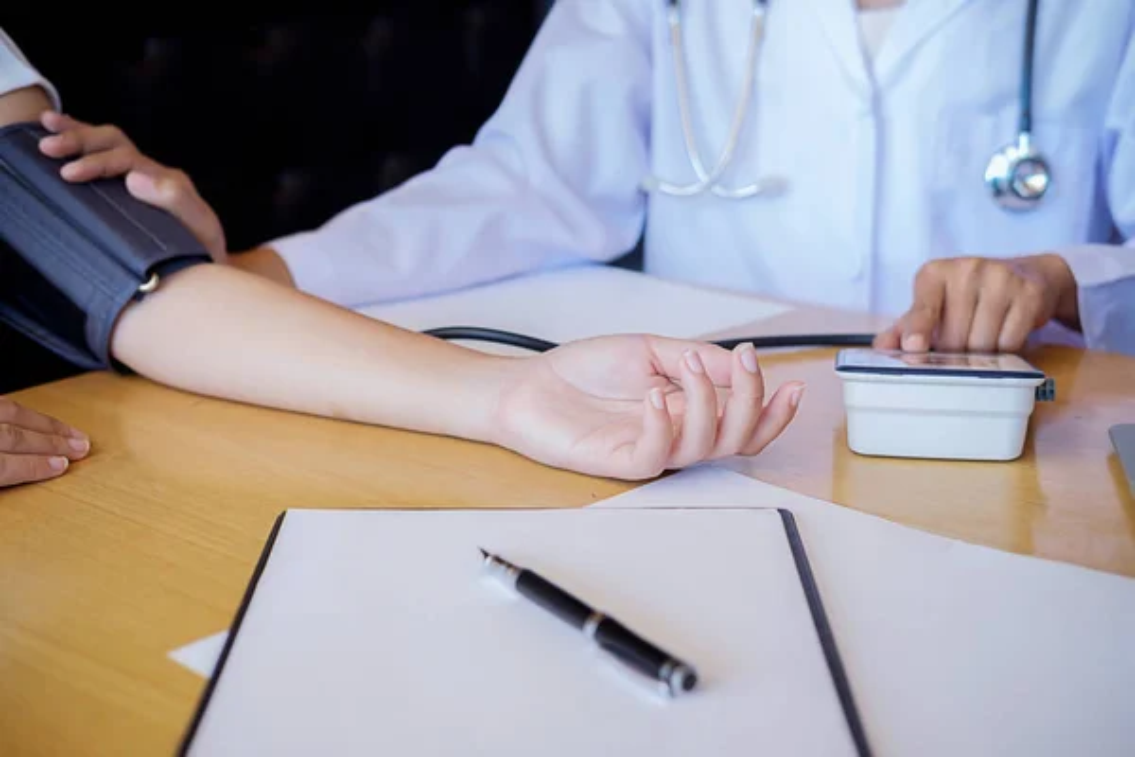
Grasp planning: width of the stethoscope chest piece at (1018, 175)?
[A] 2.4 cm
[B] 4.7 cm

[B]

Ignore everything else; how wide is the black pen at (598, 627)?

1.2 cm

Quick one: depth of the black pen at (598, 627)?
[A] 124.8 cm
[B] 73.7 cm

[B]

